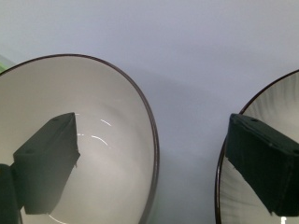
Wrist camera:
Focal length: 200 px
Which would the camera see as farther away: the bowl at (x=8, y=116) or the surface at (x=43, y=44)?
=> The surface at (x=43, y=44).
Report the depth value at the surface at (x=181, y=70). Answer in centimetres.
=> Approx. 17.3 cm.
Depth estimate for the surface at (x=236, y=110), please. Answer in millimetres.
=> Approx. 150 mm.
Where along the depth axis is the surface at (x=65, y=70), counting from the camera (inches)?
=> Approx. 4.4 in.
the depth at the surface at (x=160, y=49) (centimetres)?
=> Approx. 18.8 cm.
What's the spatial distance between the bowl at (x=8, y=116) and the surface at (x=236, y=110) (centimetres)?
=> Approx. 15.0 cm.
